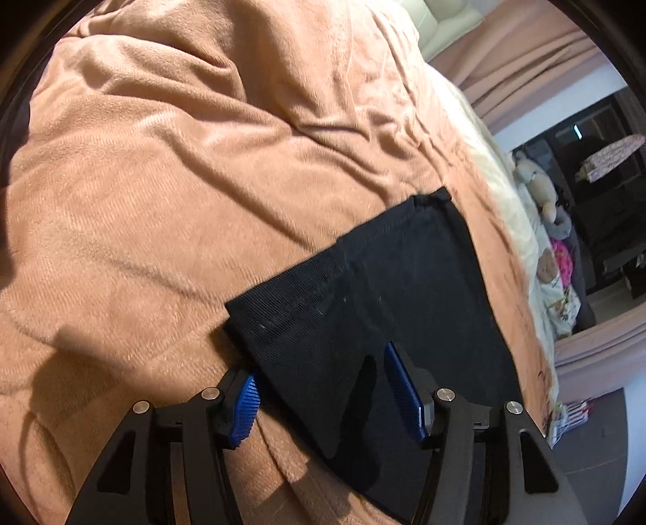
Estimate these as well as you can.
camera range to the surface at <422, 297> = 0.166 m
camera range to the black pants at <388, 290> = 0.152 m
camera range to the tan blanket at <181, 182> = 0.100 m
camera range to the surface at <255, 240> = 0.117 m
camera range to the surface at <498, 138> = 0.827 m
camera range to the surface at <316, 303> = 0.121 m
